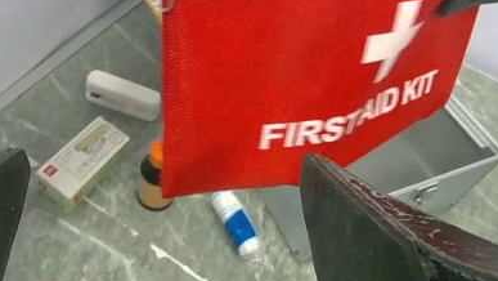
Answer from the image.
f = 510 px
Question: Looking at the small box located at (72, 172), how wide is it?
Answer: 6 centimeters

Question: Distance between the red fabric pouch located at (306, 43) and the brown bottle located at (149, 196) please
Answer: 43 centimeters

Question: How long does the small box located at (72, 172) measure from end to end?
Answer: 11 centimeters

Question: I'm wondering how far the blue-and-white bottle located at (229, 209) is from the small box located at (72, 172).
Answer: 19 centimeters

